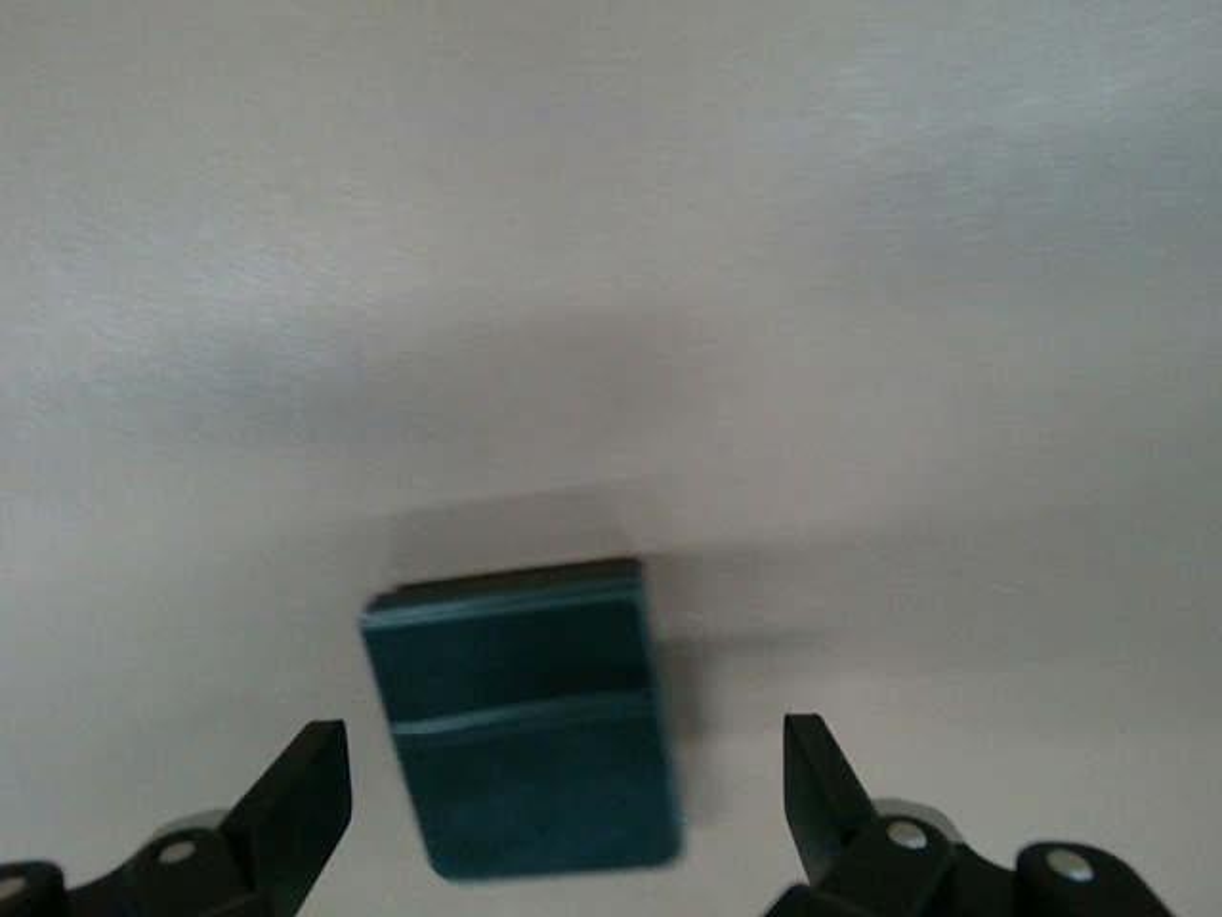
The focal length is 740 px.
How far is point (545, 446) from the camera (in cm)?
17.9
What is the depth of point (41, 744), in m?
0.211
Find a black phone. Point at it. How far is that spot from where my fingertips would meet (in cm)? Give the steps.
Where the fingertips would meet: at (567, 730), depth: about 16.4 cm
Black phone: at (524, 738), depth: about 17.9 cm
Forward = object depth - fingertip depth = 17.9 - 16.4 = 1.5 cm
Right of the fingertips: about -1.1 cm
Down from the fingertips: about 0.7 cm
Distance = sqrt(forward^2 + right^2 + down^2) = sqrt(1.5^2 + (-1.1)^2 + 0.7^2) = 2.0 cm
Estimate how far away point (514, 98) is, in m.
0.159
